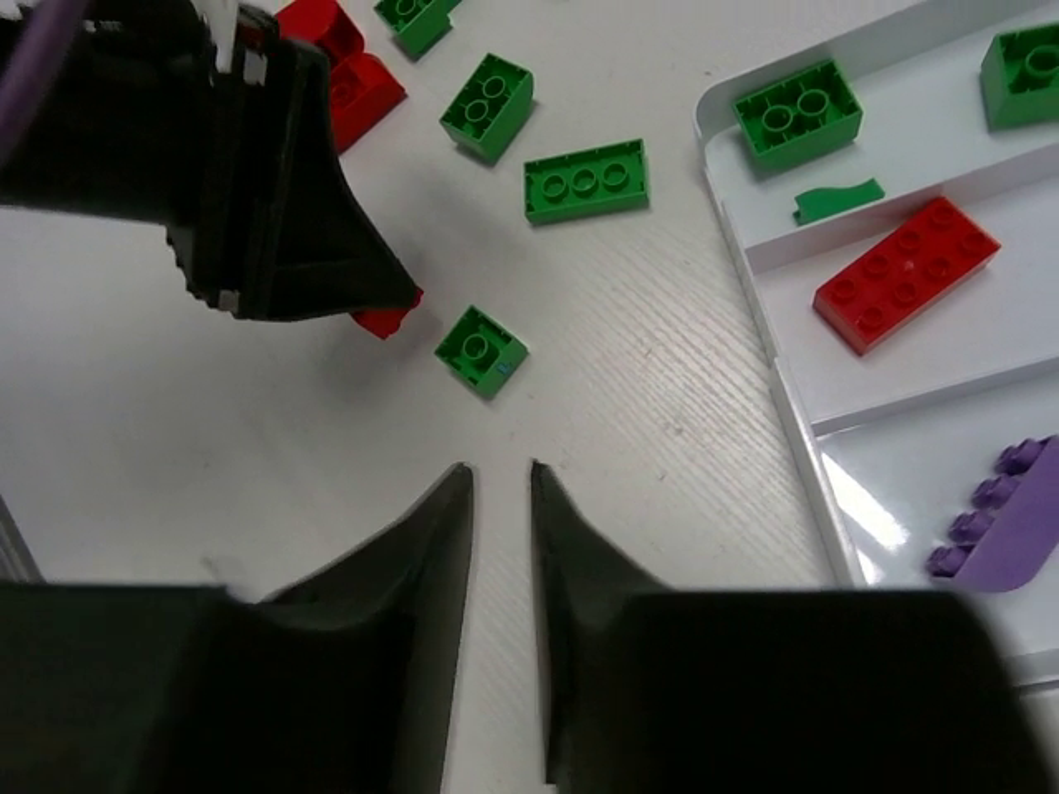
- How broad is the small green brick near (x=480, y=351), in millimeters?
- Approximately 37 millimetres.
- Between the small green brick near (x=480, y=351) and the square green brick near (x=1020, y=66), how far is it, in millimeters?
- Approximately 268 millimetres.
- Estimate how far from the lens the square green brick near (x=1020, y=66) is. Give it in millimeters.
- Approximately 274 millimetres.
